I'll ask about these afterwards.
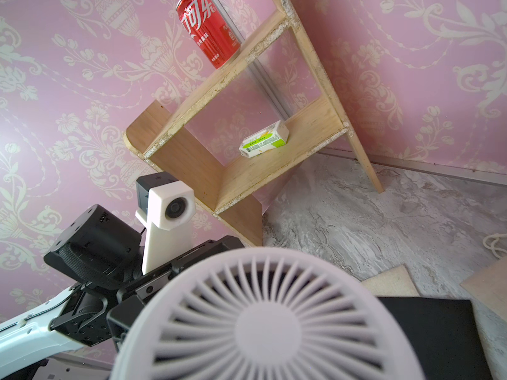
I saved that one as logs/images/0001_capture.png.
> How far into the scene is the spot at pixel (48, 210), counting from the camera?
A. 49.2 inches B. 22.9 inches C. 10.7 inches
B. 22.9 inches
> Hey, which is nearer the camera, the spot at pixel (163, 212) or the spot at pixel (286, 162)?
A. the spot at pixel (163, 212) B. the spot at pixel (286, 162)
A. the spot at pixel (163, 212)
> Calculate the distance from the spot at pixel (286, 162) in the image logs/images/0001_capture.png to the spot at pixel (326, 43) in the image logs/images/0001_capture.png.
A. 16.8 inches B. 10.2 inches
B. 10.2 inches
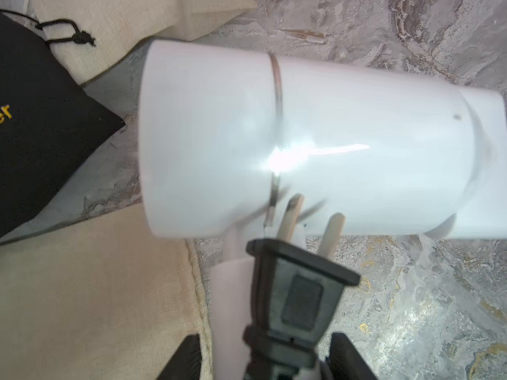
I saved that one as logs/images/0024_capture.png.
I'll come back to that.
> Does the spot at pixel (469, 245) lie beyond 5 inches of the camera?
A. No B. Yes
B. Yes
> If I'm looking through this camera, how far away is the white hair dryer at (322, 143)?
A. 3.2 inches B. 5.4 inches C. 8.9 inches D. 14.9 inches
A. 3.2 inches
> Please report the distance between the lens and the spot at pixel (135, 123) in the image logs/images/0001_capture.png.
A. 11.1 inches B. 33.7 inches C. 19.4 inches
C. 19.4 inches
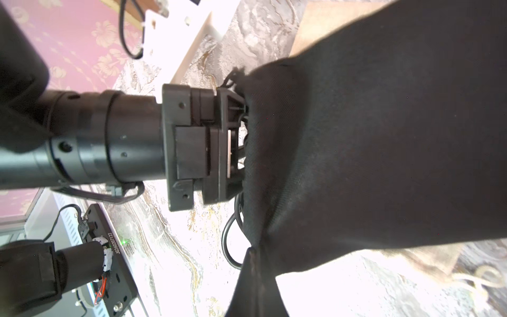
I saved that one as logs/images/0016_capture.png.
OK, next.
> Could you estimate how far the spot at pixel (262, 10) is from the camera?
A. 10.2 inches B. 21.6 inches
A. 10.2 inches
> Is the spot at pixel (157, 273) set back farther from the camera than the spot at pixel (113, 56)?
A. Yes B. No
B. No
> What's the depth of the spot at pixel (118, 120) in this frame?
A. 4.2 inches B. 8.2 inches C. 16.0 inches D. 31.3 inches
A. 4.2 inches
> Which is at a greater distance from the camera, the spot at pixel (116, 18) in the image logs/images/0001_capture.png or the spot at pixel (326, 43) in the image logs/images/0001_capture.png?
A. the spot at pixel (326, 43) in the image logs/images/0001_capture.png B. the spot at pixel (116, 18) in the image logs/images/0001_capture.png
B. the spot at pixel (116, 18) in the image logs/images/0001_capture.png
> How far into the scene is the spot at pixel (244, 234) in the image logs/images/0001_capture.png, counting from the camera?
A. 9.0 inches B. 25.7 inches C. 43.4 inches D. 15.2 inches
B. 25.7 inches
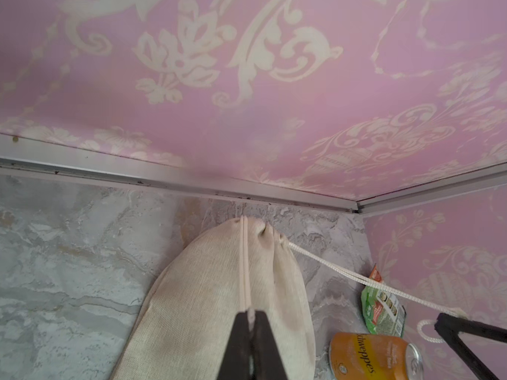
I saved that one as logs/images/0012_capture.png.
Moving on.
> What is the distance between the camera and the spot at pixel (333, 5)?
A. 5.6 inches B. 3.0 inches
A. 5.6 inches
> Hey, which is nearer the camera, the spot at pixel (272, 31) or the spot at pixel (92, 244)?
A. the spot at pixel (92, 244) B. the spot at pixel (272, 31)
B. the spot at pixel (272, 31)
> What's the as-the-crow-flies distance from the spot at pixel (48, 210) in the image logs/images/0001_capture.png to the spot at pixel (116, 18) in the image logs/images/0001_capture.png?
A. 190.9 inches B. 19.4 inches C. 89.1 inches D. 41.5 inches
B. 19.4 inches
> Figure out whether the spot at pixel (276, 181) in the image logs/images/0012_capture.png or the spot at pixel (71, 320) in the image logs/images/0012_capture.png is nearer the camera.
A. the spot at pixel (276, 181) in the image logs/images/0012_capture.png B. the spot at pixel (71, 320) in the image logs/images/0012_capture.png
B. the spot at pixel (71, 320) in the image logs/images/0012_capture.png
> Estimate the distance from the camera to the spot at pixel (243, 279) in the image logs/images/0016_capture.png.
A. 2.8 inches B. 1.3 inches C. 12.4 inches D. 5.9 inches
A. 2.8 inches
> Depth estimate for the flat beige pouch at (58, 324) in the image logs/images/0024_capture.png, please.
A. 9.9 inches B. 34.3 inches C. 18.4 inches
A. 9.9 inches
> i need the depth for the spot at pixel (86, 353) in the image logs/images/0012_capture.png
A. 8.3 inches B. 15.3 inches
A. 8.3 inches
